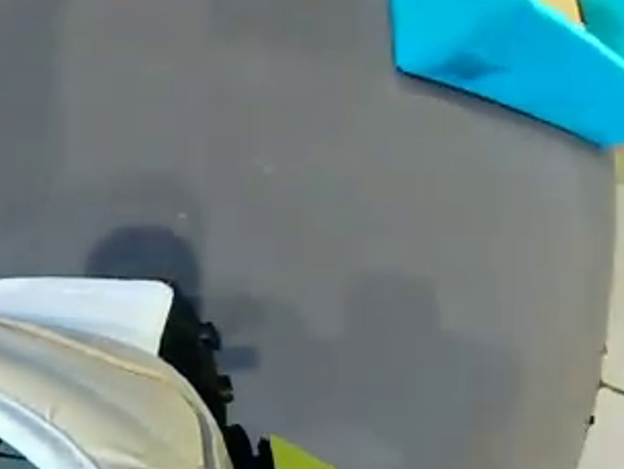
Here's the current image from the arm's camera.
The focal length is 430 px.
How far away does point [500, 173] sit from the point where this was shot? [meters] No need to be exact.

0.36 meters.

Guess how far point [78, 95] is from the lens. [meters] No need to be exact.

0.24 meters.

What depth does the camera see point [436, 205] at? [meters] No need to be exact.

0.33 meters.

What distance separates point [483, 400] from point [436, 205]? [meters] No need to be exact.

0.18 meters.

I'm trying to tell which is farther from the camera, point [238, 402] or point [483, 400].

Point [483, 400].

